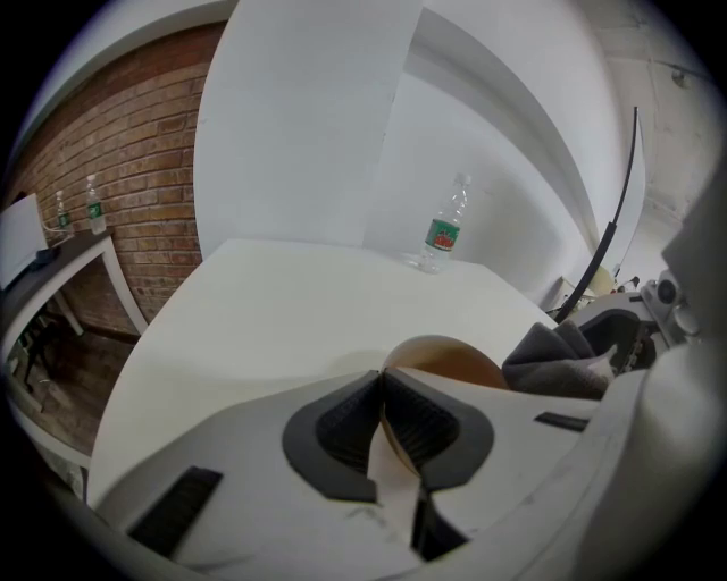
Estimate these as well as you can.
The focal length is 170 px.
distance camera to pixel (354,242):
41 cm
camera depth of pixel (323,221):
36 cm
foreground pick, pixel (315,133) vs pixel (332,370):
Pixel (332,370)
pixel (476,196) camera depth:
58 cm
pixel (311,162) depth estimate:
29 cm
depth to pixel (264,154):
25 cm
